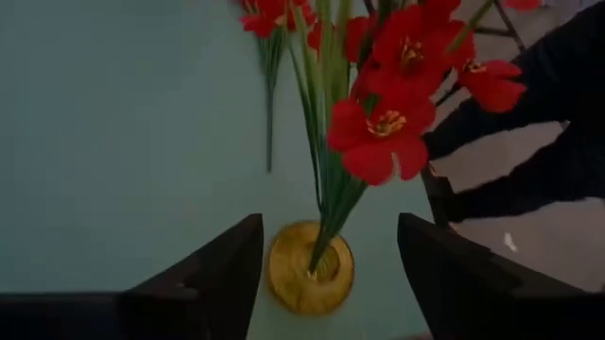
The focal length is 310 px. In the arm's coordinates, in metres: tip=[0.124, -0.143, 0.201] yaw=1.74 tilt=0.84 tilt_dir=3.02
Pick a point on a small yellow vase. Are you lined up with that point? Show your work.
Small yellow vase: at (310, 268)
Spot straight below the gripper: (265, 272)
Error right in the image: about 0.028 m
Error up in the image: about 0.001 m
Image right, in the arm's axes = (cos(yaw), sin(yaw)) = (cos(1.74), sin(1.74)) = (-0.168, 0.986)
Image up, in the arm's axes = (-sin(yaw), cos(yaw)) = (-0.986, -0.168)
Move = error right * image right + error up * image up = 0.028 * (-0.168, 0.986) + 0.001 * (-0.986, -0.168) = (-0.006, 0.027) m
Target = tip + move = (0.124, -0.143) + (-0.006, 0.027) = (0.118, -0.116) m
Distance to move = sqrt((-0.006)^2 + 0.027^2) = 0.028 m
Lined up (within 0.02 m)? 0.028 >= 0.02, so no
